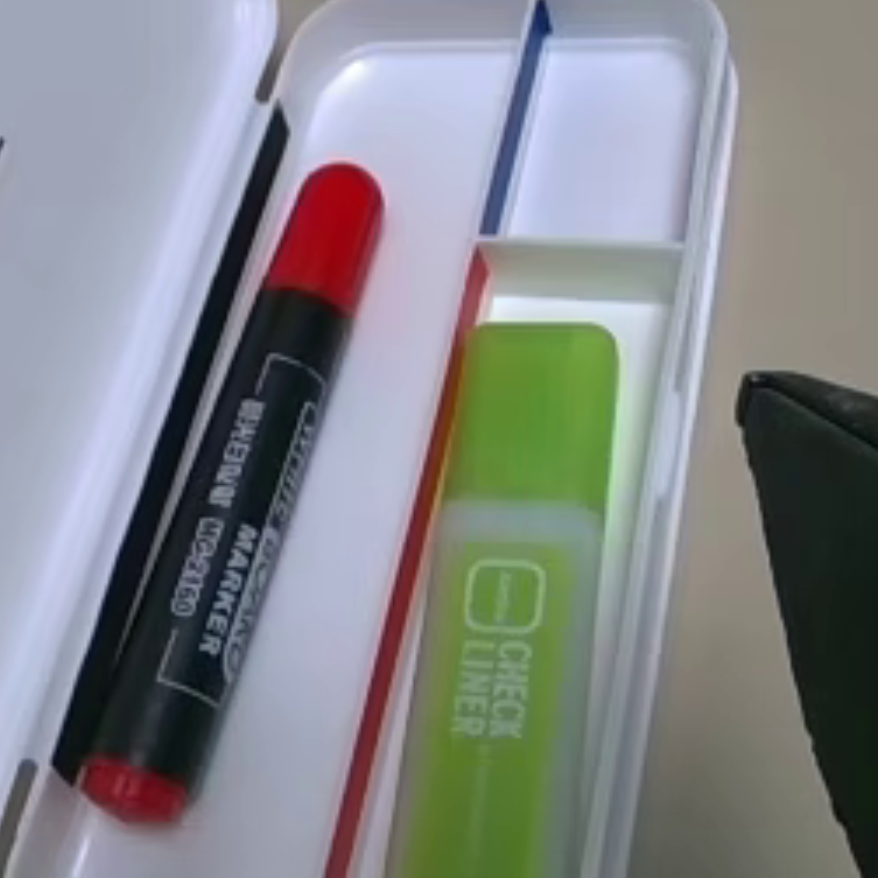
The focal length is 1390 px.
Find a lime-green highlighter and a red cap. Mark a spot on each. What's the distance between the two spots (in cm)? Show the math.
Lime-green highlighter: at (512, 631), depth ≈ 20.4 cm
Red cap: at (327, 236), depth ≈ 25.4 cm
Difference across the image ≈ 6.8 cm
Depth difference = 25.4 − 20.4 = 5.0 cm
Straight-line distance = √(difference across the image² + depth difference²) = √(6.8² + 5.0²) = 8.4 cm
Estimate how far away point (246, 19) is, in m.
0.28
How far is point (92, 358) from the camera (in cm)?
24.4
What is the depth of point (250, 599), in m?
0.22
